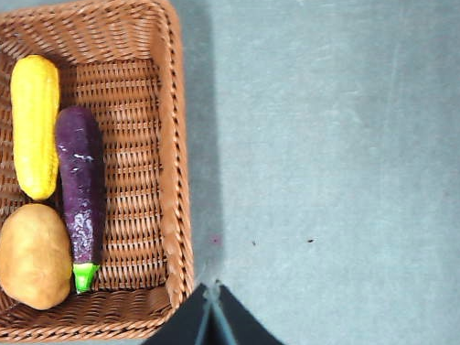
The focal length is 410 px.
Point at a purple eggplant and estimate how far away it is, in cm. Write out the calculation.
Position in the image: (81, 192)
Edge pixels: (74, 106), (94, 275)
Apparent span = √((94 - 74)² + (275 - 106)²) = 170 px
Actual span ≈ 15.4 cm
Distance from the camera = focal length · actual span / apparent span = 410 · 15.4 / 170 = 37.1 cm
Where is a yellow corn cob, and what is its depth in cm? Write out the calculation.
Position in the image: (36, 123)
Edge pixels: (35, 55), (35, 199)
Apparent span = 199 - 55 = 144 px
Actual span ≈ 13.1 cm
Distance from the camera = focal length · actual span / apparent span = 410 · 13.1 / 144 = 37.3 cm
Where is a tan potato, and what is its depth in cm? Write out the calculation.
Position in the image: (34, 256)
Edge pixels: (33, 203), (33, 307)
Apparent span = 307 - 203 = 104 px
Actual span ≈ 9.0 cm
Distance from the camera = focal length · actual span / apparent span = 410 · 9.0 / 104 = 35.5 cm
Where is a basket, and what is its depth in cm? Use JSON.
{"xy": [136, 105], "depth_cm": 41.0}
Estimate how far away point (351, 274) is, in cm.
38.6
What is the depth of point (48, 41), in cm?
39.2
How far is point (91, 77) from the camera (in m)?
0.414
